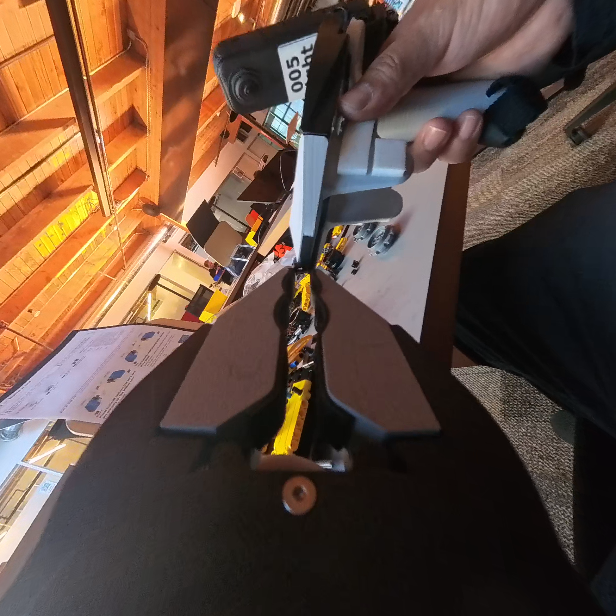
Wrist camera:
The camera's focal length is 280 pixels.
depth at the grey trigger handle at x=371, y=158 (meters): 0.143
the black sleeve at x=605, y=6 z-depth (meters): 0.133
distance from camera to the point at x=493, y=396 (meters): 0.845
